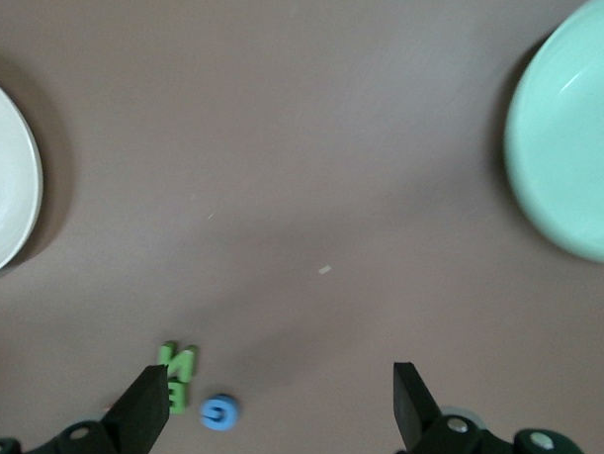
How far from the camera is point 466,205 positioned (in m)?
0.318

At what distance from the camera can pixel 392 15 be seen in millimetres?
302

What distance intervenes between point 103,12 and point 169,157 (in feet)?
0.420

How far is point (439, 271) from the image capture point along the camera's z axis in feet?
1.075

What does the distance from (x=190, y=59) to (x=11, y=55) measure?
6.01 inches

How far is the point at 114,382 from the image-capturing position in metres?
0.363

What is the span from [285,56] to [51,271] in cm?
28.3

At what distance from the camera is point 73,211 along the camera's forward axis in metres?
0.340

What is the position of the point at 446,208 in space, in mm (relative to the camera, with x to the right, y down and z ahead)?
(121, -16, 320)

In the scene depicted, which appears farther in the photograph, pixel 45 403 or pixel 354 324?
pixel 45 403

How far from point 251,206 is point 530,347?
0.901 ft

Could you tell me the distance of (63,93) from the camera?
0.326 m

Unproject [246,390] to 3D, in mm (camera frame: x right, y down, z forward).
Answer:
(-52, 153, 355)

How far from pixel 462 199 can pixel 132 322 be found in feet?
1.027

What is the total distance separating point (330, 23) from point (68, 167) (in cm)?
25.5

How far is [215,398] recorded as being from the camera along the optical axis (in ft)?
1.153

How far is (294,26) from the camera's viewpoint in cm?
30.8

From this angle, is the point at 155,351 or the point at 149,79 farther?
the point at 155,351

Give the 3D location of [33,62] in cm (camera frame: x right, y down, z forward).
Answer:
(-22.7, -13.9, 32.4)

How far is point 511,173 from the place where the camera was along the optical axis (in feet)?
0.991

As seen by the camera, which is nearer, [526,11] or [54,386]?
[526,11]
